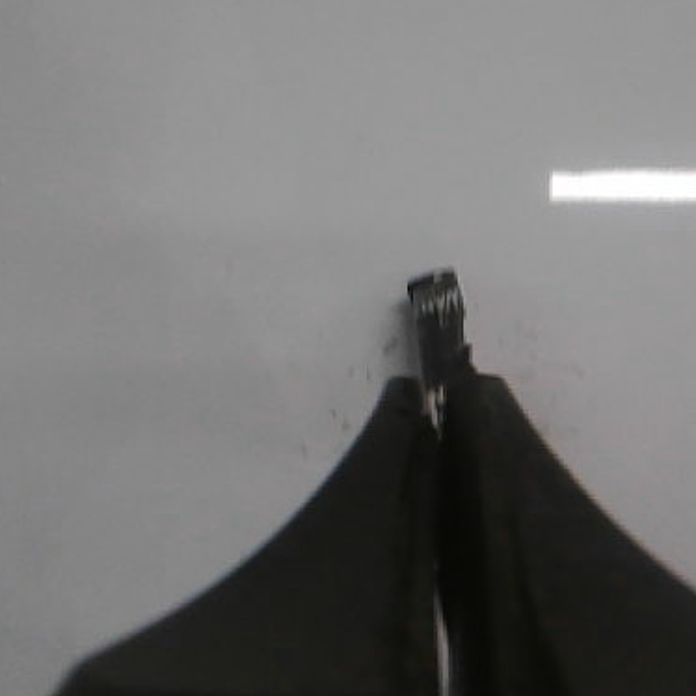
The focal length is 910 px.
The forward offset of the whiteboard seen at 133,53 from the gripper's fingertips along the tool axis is 11.5 inches.
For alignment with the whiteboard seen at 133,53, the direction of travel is left.
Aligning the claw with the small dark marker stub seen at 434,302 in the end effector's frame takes 0.1 inches left and 3.3 inches down.
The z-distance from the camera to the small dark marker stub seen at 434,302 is 14.8 inches.
